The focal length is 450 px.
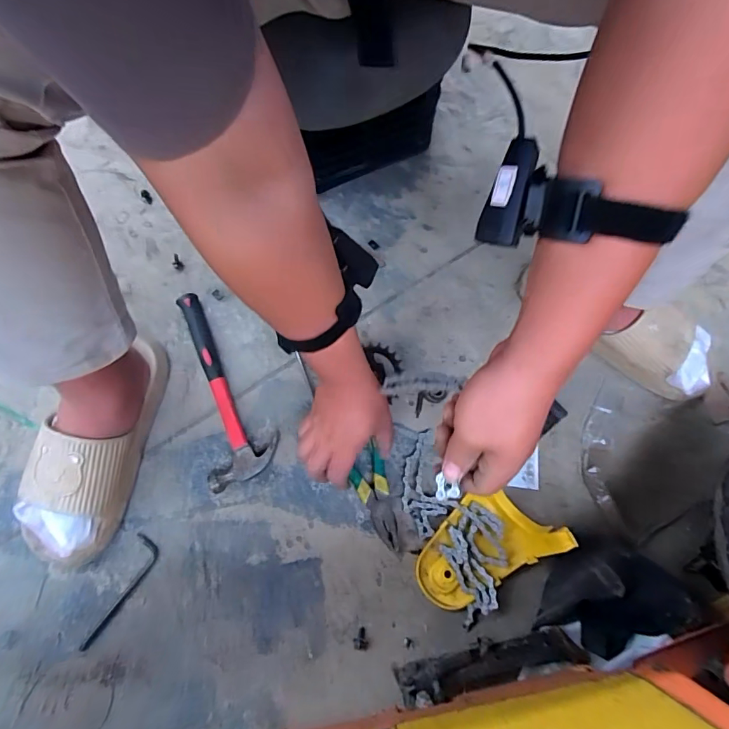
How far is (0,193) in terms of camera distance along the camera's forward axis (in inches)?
10.20

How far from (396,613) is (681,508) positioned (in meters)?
0.383

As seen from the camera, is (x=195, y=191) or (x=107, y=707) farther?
(x=107, y=707)

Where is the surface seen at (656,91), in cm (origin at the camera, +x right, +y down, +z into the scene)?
(14.6, -13.7, 22.4)

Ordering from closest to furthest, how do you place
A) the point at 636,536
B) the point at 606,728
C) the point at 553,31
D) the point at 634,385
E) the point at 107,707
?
the point at 606,728, the point at 107,707, the point at 636,536, the point at 634,385, the point at 553,31

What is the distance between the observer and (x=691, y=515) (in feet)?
1.852

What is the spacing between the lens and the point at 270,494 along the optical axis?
1.871 ft

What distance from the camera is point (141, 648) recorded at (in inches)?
19.75

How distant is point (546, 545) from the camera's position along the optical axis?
492 millimetres

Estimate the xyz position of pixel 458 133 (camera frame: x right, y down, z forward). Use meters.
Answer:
(0.167, -0.409, 0.796)

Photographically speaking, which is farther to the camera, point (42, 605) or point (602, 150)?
point (42, 605)

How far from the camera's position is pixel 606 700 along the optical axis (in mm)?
303

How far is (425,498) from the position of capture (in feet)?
1.846

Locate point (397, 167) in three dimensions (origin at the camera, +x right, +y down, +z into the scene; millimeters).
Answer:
(55, -332, 756)

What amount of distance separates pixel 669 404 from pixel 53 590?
82.1cm

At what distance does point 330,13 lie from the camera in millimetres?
383

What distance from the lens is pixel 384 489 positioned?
56.0cm

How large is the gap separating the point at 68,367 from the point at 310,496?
0.304 m

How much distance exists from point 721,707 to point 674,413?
41.3cm

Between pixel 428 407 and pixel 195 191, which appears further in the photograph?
pixel 428 407

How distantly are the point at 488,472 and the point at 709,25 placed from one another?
282mm

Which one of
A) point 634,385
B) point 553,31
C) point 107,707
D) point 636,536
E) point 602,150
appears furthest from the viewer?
point 553,31

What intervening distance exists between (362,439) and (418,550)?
165 mm
